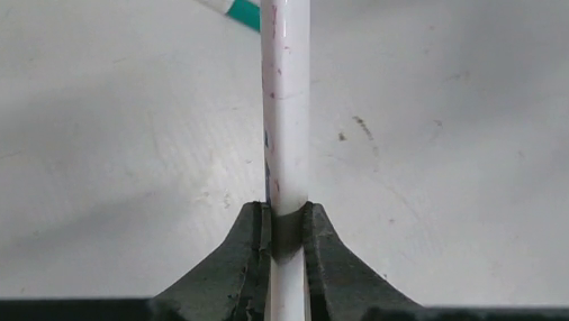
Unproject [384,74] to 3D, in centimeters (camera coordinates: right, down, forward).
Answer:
(6.2, -5.3, 30.2)

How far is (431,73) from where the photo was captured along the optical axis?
31.5cm

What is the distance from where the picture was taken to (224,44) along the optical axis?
0.265 m

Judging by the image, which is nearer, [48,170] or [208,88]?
[48,170]

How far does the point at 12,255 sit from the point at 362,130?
0.638 ft

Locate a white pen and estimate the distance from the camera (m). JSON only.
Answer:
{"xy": [285, 83], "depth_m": 0.123}

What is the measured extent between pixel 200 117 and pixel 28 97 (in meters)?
0.081

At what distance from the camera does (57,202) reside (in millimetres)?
232

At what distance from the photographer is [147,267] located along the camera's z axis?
246mm

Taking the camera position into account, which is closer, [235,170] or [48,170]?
[48,170]

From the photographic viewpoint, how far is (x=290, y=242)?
118mm

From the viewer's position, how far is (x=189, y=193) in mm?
255

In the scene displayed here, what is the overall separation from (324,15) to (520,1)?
16.0 centimetres

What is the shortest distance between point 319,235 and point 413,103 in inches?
8.52

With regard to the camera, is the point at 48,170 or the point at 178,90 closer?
the point at 48,170

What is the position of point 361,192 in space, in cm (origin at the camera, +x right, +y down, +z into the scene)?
(4.6, 1.9, 29.2)

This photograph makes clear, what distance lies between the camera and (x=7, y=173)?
0.740 feet

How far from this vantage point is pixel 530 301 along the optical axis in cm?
33.5
